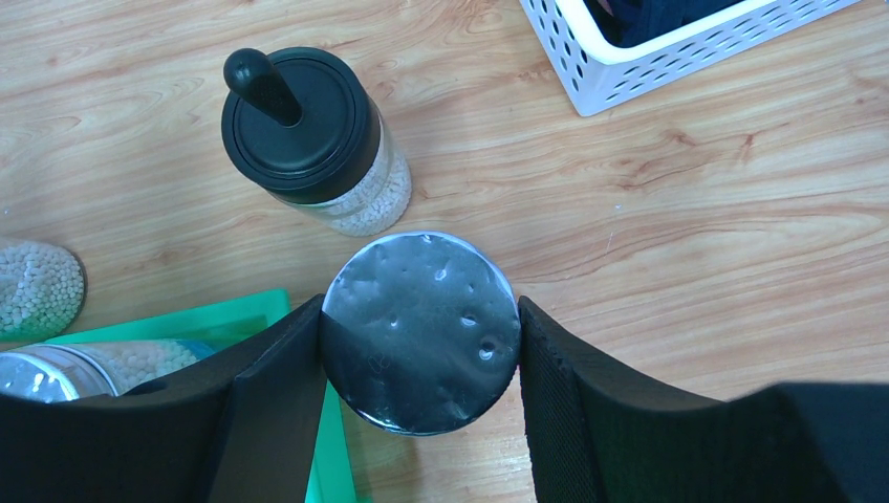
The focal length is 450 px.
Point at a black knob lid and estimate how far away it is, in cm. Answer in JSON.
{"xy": [254, 79], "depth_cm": 14.5}
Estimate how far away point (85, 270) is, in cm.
30.0
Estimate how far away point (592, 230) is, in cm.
27.1
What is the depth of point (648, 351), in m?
0.26
